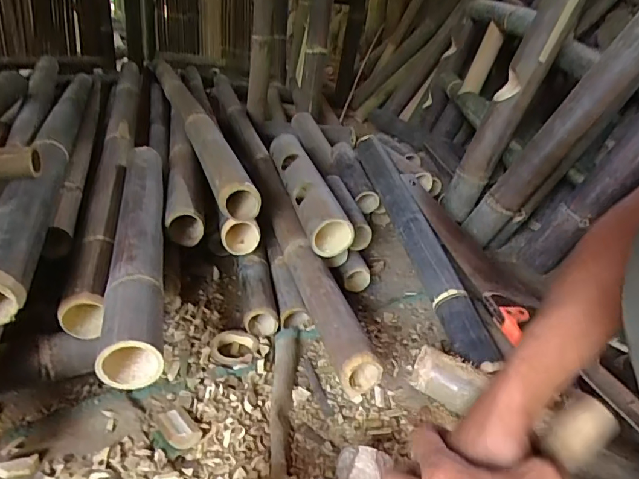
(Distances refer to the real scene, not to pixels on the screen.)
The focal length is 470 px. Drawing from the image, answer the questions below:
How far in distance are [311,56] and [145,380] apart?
128.9cm

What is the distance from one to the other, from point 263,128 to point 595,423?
54.80 inches

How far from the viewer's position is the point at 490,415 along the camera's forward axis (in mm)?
352

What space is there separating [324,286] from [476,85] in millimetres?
863

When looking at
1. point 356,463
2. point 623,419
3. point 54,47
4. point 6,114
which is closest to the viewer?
point 356,463

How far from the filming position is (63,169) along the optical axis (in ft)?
2.89

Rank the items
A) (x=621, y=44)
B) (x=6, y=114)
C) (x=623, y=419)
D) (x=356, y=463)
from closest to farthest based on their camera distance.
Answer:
(x=356, y=463) → (x=623, y=419) → (x=621, y=44) → (x=6, y=114)

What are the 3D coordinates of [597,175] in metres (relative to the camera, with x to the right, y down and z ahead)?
(0.551, -0.127, 0.932)

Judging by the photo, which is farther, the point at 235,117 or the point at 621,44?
the point at 235,117

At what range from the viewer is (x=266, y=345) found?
2.361ft

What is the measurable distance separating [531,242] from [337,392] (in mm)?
596

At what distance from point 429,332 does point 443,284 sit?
9.0cm

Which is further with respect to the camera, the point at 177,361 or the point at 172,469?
the point at 177,361

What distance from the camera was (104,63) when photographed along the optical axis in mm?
1978

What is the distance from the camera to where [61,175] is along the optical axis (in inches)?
33.96

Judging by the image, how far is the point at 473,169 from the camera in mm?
1069

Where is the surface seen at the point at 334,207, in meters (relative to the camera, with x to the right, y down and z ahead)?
(0.026, -0.057, 0.823)

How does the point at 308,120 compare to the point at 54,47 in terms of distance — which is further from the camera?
the point at 54,47

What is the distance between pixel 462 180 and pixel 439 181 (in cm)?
11.2

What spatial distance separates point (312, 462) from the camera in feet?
1.92

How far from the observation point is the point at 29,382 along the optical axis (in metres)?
0.61

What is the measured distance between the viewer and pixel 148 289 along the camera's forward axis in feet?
1.93

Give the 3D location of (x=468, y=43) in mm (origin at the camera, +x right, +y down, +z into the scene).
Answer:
(453, -594, 1426)
